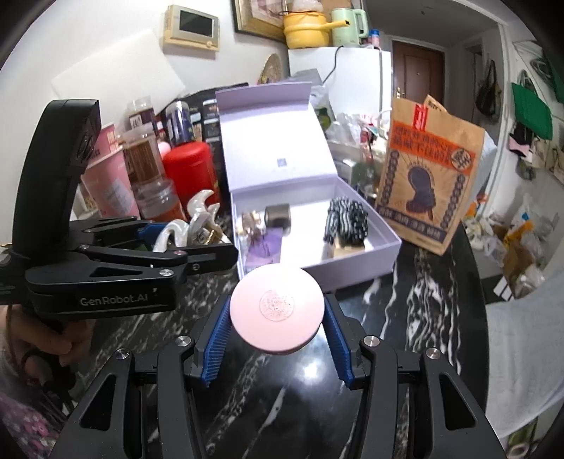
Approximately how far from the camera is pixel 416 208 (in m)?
0.301

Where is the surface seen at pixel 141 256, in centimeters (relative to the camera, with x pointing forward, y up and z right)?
(9.9, -0.8, -7.2)

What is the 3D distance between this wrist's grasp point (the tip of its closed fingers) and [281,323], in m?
0.029

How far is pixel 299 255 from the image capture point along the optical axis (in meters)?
0.340

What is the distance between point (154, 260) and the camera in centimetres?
10.2

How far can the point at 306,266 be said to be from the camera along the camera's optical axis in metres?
0.248

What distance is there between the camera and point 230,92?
39.1 cm

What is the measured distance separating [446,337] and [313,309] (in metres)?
0.246

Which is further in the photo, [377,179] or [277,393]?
[377,179]

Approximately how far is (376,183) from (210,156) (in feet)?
1.215

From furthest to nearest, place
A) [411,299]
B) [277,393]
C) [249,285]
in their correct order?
[411,299] > [277,393] > [249,285]

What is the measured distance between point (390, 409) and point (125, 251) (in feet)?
0.444

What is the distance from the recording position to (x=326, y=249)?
346 mm

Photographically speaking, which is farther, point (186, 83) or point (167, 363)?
point (186, 83)

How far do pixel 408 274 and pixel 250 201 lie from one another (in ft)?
1.035

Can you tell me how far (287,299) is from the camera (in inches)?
4.24

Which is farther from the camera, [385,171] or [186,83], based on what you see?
[186,83]

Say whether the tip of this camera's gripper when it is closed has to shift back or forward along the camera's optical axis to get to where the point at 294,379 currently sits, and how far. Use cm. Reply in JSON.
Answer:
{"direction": "forward", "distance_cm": 7.1}

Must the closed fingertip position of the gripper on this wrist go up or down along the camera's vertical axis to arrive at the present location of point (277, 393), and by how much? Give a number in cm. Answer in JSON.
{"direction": "down", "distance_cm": 12.5}

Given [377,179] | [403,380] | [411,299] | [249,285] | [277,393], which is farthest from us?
[377,179]

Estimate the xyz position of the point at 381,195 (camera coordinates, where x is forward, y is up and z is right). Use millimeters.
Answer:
(333, 78, 177)

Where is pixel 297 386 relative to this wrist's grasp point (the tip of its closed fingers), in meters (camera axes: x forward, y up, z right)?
(0.065, -0.119, 0.020)

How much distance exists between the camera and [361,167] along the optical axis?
46.1 centimetres

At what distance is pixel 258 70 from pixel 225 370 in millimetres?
1087

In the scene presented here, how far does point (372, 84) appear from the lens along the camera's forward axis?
2.464 ft

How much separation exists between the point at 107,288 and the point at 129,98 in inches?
19.94

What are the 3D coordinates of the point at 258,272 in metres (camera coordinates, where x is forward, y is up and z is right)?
(0.118, -0.017, -0.010)
